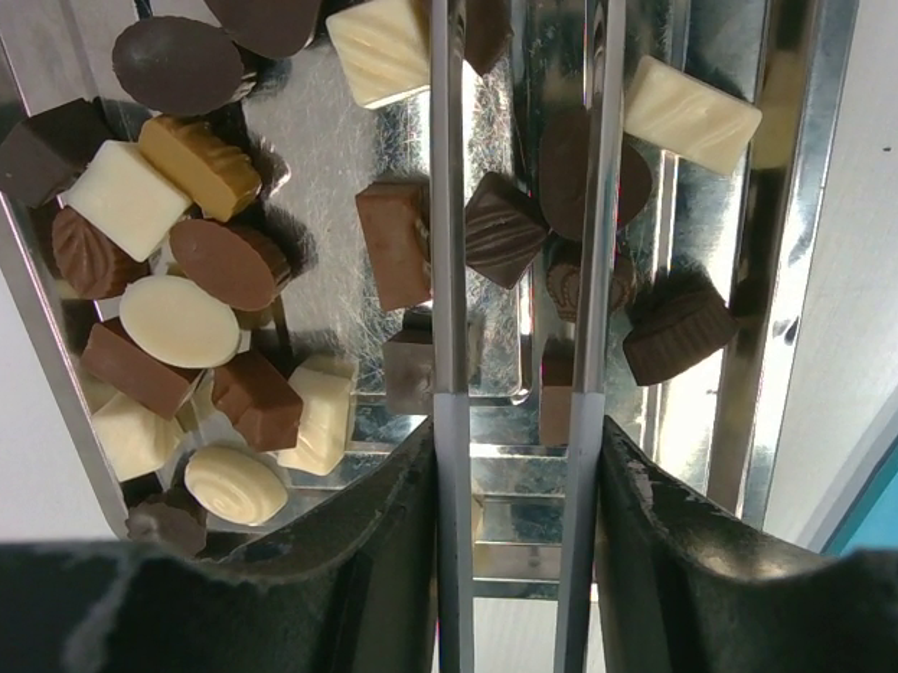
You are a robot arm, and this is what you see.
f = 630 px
Does the right side of the frame lie nearer to the metal tray @ (10, 56) than the left side does?
[A] no [B] yes
Answer: [A]
Which direction of camera yaw, left or right, would take the metal tray @ (10, 56) farther from the middle of the image?
[A] right [B] left
Answer: [A]
